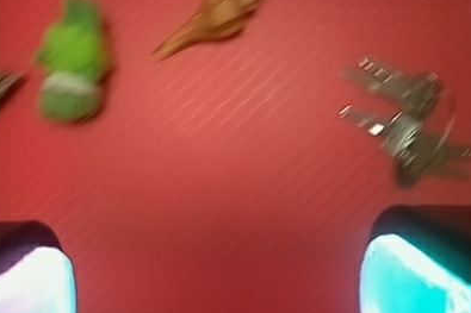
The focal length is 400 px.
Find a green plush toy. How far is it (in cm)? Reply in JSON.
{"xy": [73, 56], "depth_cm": 23.9}
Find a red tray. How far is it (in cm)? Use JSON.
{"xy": [211, 206], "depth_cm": 25.1}
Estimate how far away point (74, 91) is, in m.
0.239
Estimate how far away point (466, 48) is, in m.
0.252
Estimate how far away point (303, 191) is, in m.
0.249
